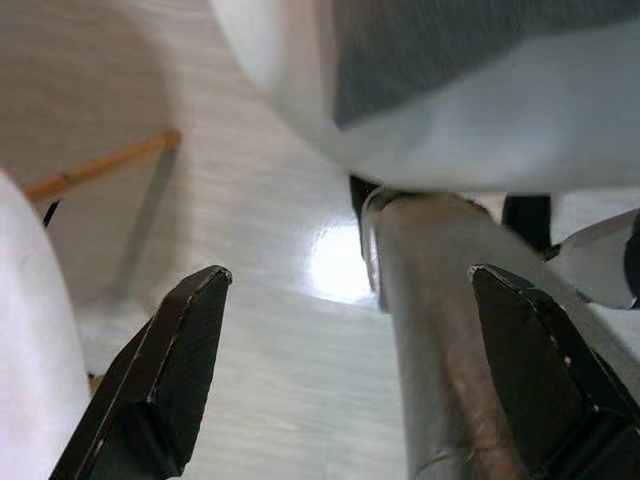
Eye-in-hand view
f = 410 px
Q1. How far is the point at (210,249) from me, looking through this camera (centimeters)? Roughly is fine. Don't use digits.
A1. Sixty-six centimetres.

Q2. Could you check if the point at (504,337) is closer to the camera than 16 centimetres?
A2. Yes.

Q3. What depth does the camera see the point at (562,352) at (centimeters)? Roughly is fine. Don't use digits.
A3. Seven centimetres.

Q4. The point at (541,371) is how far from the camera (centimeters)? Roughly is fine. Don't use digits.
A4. Eight centimetres.

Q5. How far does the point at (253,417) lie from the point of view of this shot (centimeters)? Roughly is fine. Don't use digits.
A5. Seventy-three centimetres.

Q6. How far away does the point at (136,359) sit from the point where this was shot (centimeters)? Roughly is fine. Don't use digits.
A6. Seven centimetres.

